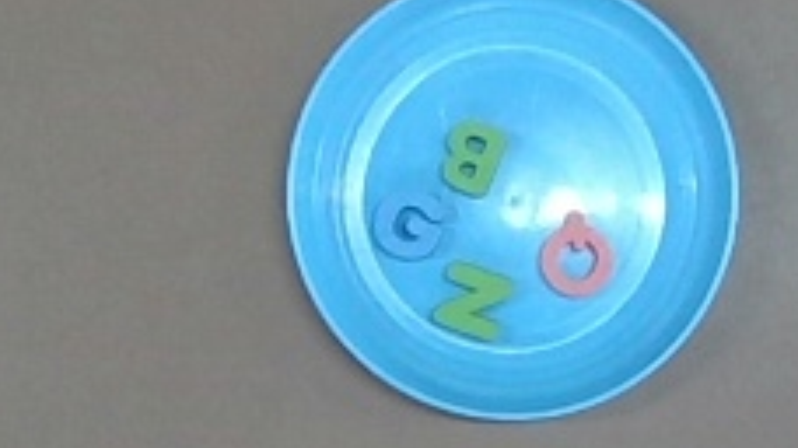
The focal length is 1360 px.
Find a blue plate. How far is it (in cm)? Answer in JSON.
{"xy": [600, 68], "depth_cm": 60.5}
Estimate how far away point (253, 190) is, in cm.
61.9
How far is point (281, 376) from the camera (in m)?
0.624
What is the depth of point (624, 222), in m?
0.610
